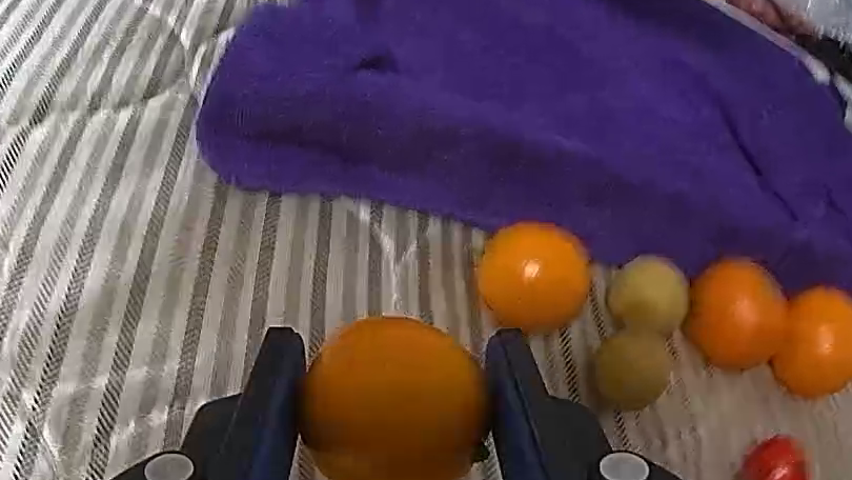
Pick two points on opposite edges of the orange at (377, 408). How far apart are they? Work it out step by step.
Real size ≈ 3.1 cm
Endpoints: (302, 406), (487, 413)
Size in the image = sqrt((487 - 302)^2 + (413 - 406)^2) = 185 px
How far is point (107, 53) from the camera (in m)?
0.205
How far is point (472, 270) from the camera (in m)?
0.200
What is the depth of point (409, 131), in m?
0.185
